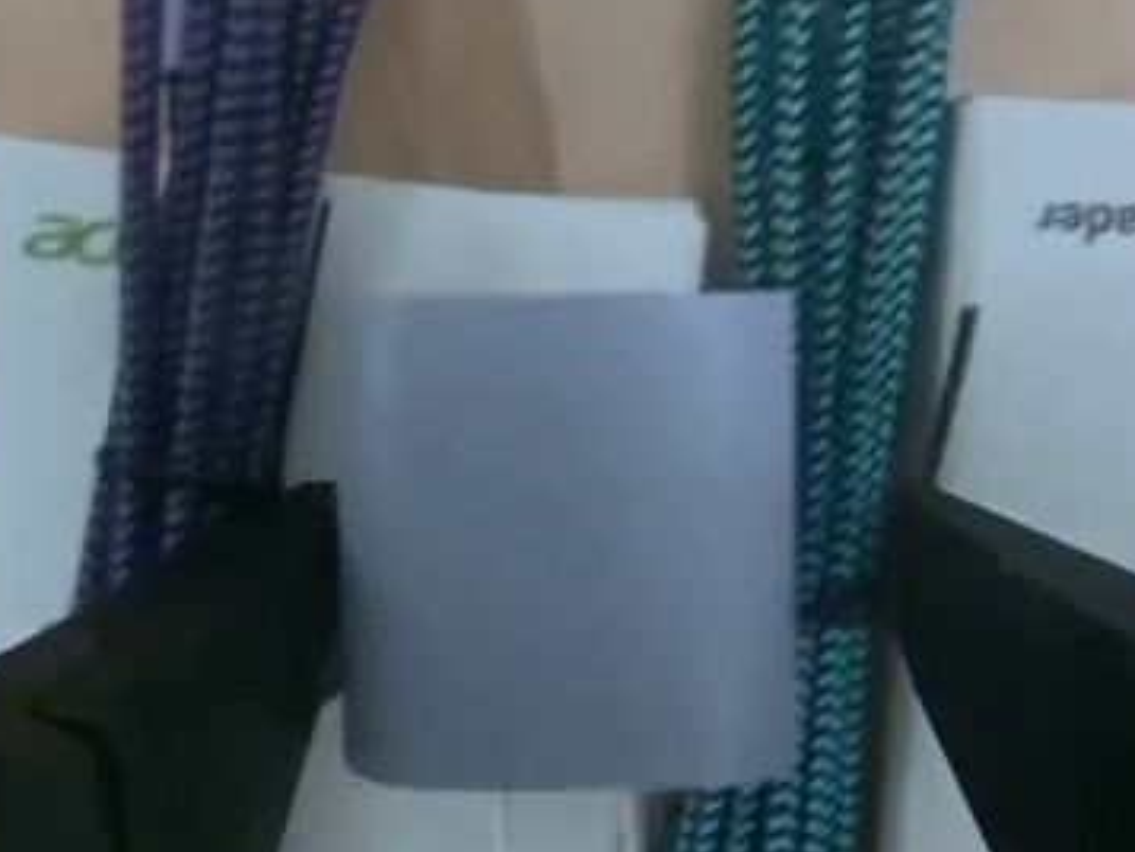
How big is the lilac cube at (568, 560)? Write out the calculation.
Physical size ≈ 4.5 cm
Opposite edges: (566, 295), (571, 788)
Size in pixels = √((571 − 566)² + (788 − 295)²) = 493 px
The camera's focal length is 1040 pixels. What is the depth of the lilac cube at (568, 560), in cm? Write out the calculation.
Depth = focal length × physical size / size in pixels = 1040 × 4.5 / 493 = 9.5 cm
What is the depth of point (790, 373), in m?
0.100
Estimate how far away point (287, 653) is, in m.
0.088
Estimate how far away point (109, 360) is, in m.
0.118
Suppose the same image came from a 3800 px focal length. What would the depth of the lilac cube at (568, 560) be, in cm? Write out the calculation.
Depth = focal length × physical size / size in pixels = 3800 × 4.5 / 493 = 34.7 cm
